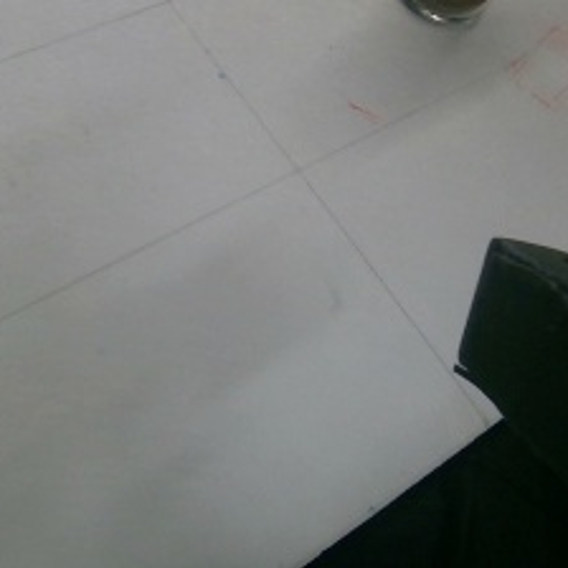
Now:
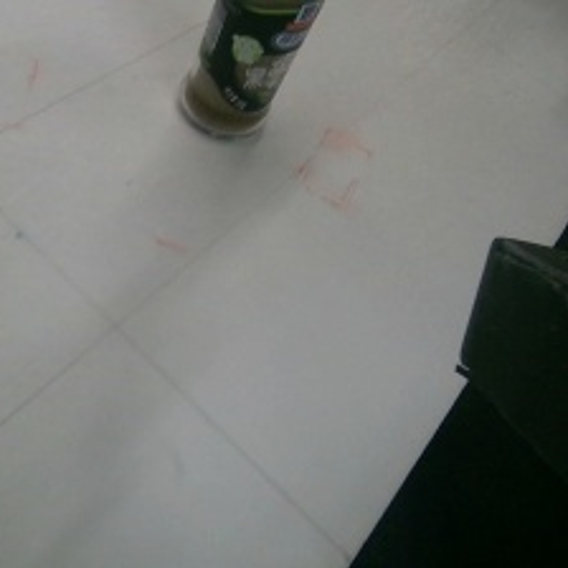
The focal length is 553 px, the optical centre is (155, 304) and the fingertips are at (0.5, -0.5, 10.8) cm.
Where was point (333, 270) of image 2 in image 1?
[528, 164]
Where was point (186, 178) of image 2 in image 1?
[389, 52]
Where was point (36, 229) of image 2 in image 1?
[238, 73]
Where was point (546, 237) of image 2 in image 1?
out of view
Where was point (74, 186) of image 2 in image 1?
[279, 41]
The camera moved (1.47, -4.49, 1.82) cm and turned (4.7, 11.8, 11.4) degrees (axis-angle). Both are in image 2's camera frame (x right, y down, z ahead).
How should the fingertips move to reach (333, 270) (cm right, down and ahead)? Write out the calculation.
In image 1: (528, 164)
Lens distortion: small
Corrected for the turn = (528, 164) rotated by (-4.7, -11.8, -11.4) degrees = (350, 171)
Parallax in y = 171 − 270 = -99 px
Pixels from centre = 171 − 304 = -133 px
Depth = (focal length × move down − pixels from centre × move ahead) ÷ parallax = (553 × (-4.49) − (-133) × 1.82) ÷ (-99) = (-2482.97 − (-242.06)) ÷ (-99) = -2240.91 ÷ (-99) = 22.6 cm
Right of the camera = (x − centre x) × depth ÷ focal length = (333 − 155) × 22.6 ÷ 553 = 7.3 cm
Down from the camera = (y − centre y) × depth ÷ focal length = (270 − 304) × 22.6 ÷ 553 = -1.4 cm
Offset = (right, down, depth) − fingertips = (7.3, -1.4, 22.6) − (0.5, -0.5, 10.8) = (6.8, -0.9, 11.8) cm
Between the fingers? no
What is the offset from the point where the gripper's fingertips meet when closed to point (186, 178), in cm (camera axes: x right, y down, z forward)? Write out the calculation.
In image 1: (389, 52)
Lens distortion: small
Corrected for the turn = (389, 52) rotated by (-4.7, -11.8, -11.4) degrees = (215, 90)
Parallax in y = 90 − 178 = -88 px
Pixels from centre = 90 − 304 = -214 px
Depth = (focal length × move down − pixels from centre × move ahead) ÷ parallax = (553 × (-4.49) − (-214) × 1.82) ÷ (-88) = (-2482.97 − (-389.48)) ÷ (-88) = -2093.49 ÷ (-88) = 23.8 cm
Right of the camera = (x − centre x) × depth ÷ focal length = (186 − 155) × 23.8 ÷ 553 = 1.3 cm
Down from the camera = (y − centre y) × depth ÷ focal length = (178 − 304) × 23.8 ÷ 553 = -5.4 cm
Offset = (right, down, depth) − fingertips = (1.3, -5.4, 23.8) − (0.5, -0.5, 10.8) = (0.8, -4.9, 13.0) cm
Between the fingers? no
